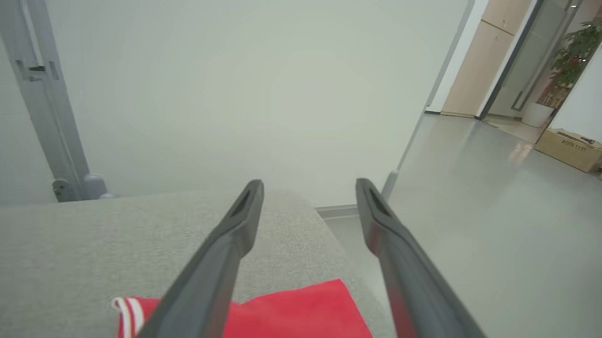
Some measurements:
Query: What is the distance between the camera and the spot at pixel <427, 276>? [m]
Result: 0.064m
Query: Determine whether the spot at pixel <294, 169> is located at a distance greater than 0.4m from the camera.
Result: yes
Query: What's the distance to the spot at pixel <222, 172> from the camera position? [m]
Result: 0.635m
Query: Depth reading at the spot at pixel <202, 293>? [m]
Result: 0.061m
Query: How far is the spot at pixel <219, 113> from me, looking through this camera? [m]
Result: 0.550m
